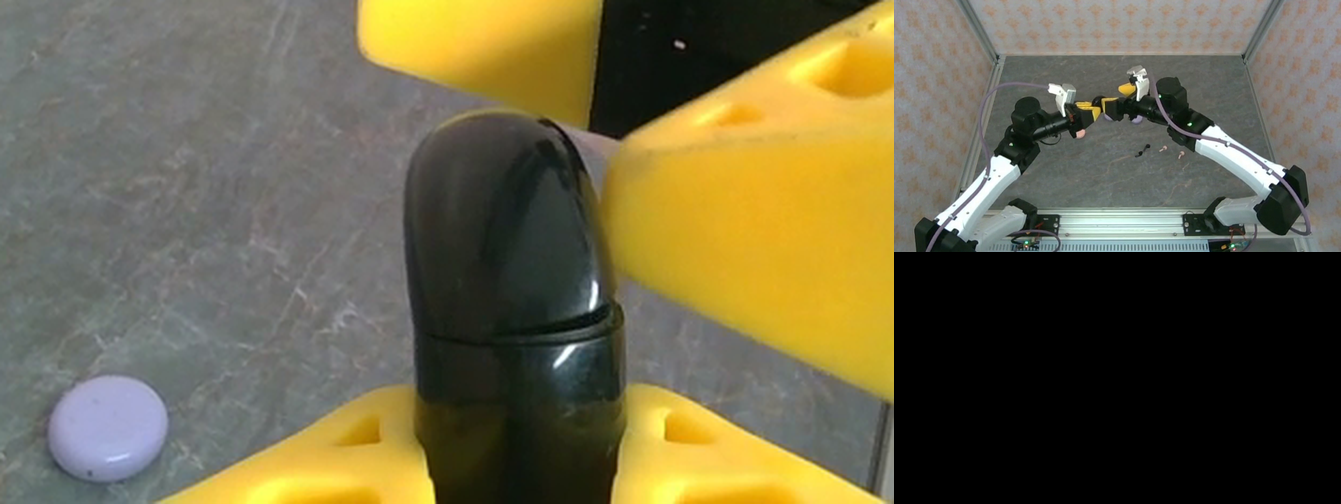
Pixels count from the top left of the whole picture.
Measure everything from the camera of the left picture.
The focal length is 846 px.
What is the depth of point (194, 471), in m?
0.392
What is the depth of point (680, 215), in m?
0.088
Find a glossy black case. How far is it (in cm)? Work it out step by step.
Location: (504, 258)
Edges: (414, 354), (623, 337)
Size in the image = √((623 - 414)² + (354 - 337)²) = 210 px
True size ≈ 1.9 cm
Depth = focal length × true size / size in the image = 846 × 1.9 / 210 = 7.7 cm
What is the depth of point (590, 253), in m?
0.076
